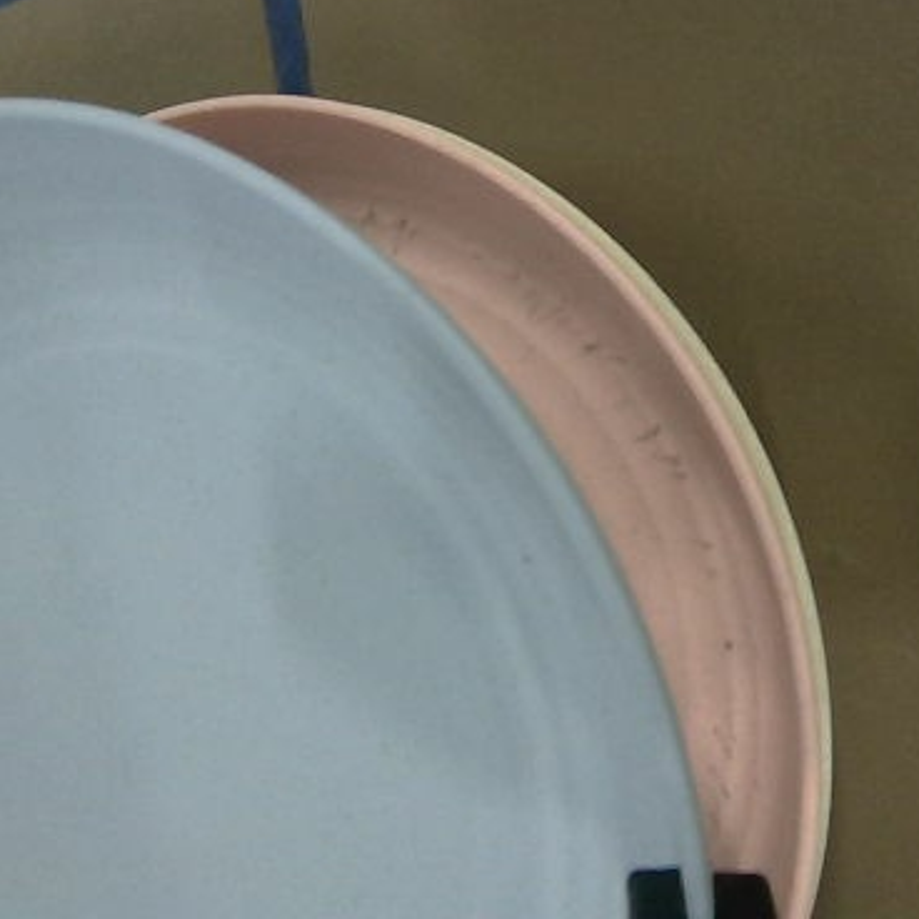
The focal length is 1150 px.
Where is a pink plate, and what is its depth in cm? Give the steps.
Pixel: (645, 445)
Opposite edges: (331, 100), (830, 769)
Span in the image = √((830 − 331)² + (769 − 100)²) = 835 px
True span ≈ 15.0 cm
Depth = focal length × true span / span in the image = 1150 × 15.0 / 835 = 20.7 cm
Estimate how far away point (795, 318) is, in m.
0.217
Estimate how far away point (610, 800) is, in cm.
17.9
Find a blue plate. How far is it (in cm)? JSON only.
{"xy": [123, 570], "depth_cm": 20.6}
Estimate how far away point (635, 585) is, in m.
0.215
